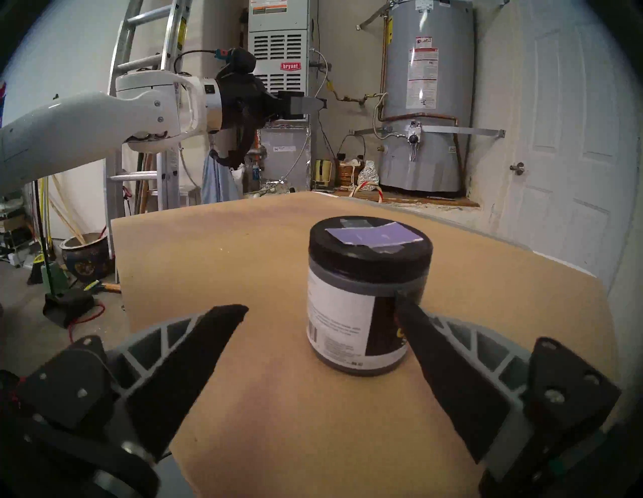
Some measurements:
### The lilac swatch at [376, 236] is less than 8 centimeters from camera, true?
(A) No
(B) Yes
A

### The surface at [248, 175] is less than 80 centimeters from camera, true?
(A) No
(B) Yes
A

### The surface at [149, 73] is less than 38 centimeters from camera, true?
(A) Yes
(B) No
A

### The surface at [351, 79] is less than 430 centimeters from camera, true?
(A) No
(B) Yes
B

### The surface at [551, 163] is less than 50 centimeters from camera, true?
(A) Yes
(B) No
B

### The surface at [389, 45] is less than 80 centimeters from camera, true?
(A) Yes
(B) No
B

